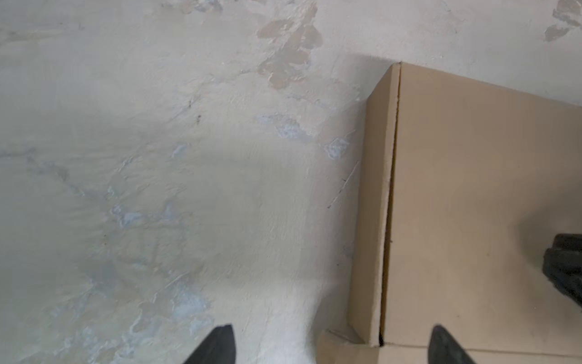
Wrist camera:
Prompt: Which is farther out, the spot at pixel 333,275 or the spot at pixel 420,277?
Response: That's the spot at pixel 333,275.

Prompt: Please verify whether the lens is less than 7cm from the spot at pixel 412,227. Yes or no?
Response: no

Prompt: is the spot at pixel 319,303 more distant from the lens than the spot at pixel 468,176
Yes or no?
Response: yes

